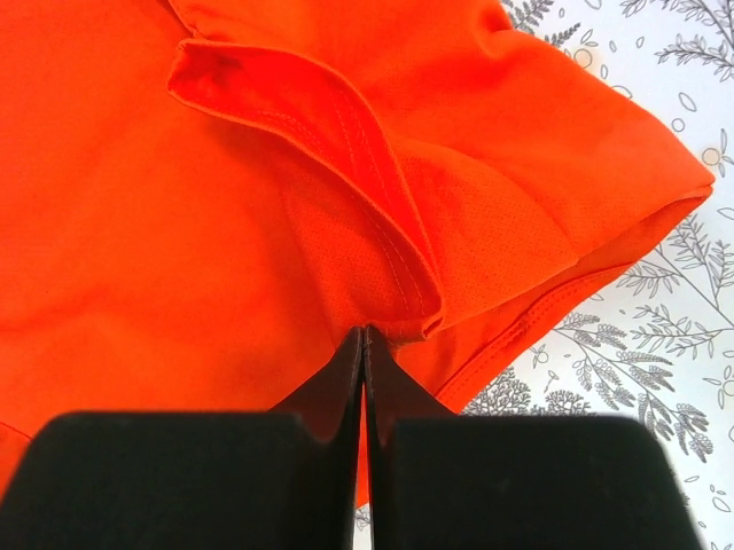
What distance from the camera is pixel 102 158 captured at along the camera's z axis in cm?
21.8

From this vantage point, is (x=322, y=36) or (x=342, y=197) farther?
(x=322, y=36)

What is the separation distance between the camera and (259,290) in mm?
223

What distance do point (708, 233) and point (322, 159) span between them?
192mm

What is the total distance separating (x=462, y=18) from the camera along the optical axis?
18.8 cm

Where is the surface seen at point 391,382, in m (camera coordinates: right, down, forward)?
(0.005, 0.022, 0.097)

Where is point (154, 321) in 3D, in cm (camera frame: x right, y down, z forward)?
(-10.7, 2.1, 22.5)

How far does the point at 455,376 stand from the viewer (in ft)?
0.715

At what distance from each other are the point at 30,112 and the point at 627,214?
10.81 inches

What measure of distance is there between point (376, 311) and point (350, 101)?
8.2cm

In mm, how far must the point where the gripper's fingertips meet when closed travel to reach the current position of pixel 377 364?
41

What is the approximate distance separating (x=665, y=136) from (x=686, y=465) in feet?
0.550

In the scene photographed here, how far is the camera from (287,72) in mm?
178

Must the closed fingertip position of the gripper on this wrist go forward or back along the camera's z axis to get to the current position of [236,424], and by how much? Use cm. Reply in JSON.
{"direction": "back", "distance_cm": 11.6}

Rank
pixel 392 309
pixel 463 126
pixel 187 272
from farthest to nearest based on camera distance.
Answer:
pixel 187 272 → pixel 463 126 → pixel 392 309

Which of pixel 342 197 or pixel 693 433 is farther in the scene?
pixel 693 433

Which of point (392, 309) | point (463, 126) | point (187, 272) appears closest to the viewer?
point (392, 309)

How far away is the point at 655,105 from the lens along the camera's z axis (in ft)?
0.702

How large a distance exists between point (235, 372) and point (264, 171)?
0.331 feet

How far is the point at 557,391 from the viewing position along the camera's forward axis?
0.228 meters

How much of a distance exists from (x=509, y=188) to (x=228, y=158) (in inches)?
5.18

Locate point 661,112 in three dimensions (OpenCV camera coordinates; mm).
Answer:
(141, -80, 214)

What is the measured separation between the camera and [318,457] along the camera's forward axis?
0.044 metres

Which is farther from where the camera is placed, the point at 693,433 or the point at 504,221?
the point at 693,433

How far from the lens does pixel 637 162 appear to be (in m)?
0.177

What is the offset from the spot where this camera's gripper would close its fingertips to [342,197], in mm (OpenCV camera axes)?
(-8, -51, 26)

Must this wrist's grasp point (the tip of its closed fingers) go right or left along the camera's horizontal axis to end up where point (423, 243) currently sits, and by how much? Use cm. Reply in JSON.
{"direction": "right", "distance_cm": 2.2}
